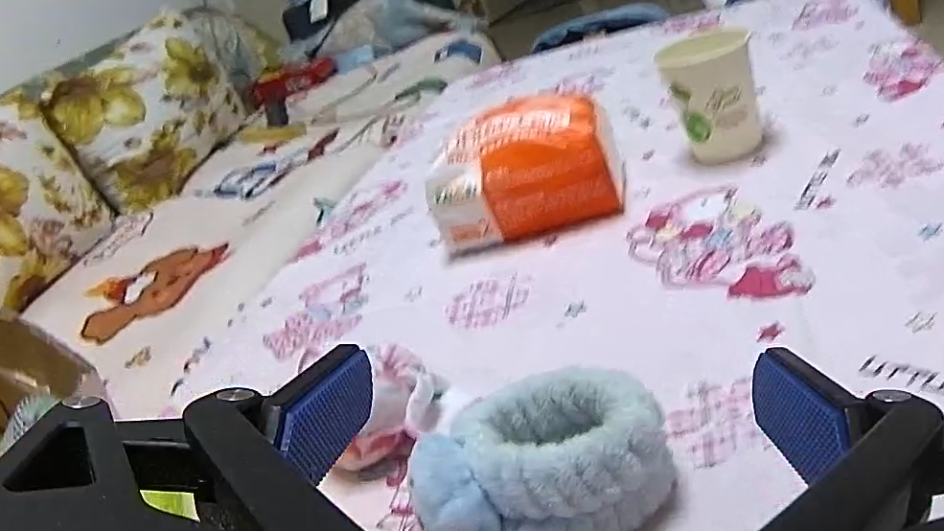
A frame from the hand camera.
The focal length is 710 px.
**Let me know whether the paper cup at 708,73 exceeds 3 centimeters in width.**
yes

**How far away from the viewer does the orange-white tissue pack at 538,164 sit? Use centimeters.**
37.9 centimeters

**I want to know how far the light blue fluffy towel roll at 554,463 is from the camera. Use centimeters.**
18.0 centimeters

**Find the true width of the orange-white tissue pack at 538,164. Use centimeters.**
10.8 centimeters

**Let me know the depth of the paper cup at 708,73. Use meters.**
0.390 meters

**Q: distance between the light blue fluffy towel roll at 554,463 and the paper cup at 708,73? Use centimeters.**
26.5 centimeters

